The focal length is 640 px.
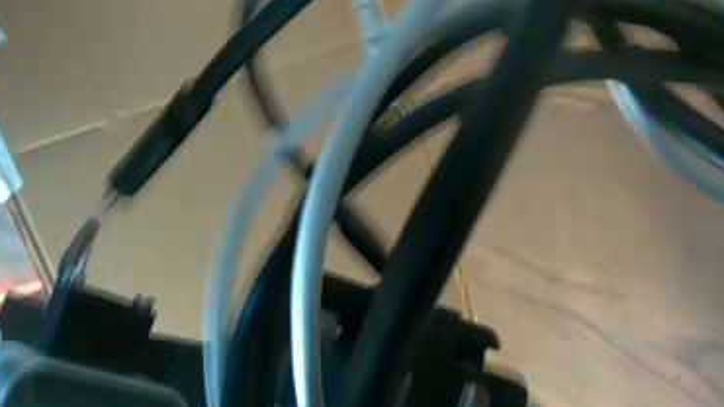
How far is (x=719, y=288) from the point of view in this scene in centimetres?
48.2

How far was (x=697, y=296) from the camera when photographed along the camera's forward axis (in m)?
0.508

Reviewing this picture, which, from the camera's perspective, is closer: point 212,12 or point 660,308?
point 660,308

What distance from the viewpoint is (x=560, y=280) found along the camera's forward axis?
71.9 centimetres

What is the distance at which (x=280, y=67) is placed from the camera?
93.8 centimetres

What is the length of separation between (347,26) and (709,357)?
650mm

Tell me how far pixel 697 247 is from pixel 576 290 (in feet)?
0.699

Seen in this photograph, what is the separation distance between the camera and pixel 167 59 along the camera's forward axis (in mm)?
891

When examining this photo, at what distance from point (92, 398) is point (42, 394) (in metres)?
0.011

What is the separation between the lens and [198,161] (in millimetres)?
927

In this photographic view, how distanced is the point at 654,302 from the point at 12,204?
0.839 m

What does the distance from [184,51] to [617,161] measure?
60.7cm

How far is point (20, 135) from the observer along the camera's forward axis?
2.847ft

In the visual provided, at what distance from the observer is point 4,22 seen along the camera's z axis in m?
0.845

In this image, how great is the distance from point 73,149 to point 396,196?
496mm

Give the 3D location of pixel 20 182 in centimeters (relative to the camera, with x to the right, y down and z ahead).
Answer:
(-49.2, -3.0, 87.8)

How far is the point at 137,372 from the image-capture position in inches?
5.57

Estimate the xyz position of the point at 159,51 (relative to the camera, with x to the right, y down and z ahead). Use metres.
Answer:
(-0.289, -0.215, 0.887)

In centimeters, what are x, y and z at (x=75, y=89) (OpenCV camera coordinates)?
(-40.7, -16.2, 87.3)

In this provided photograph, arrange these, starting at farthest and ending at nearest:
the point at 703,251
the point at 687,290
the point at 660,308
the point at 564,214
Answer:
1. the point at 564,214
2. the point at 660,308
3. the point at 687,290
4. the point at 703,251

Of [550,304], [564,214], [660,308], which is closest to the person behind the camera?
[660,308]

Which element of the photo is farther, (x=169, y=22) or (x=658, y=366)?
(x=169, y=22)

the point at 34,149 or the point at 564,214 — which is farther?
the point at 34,149
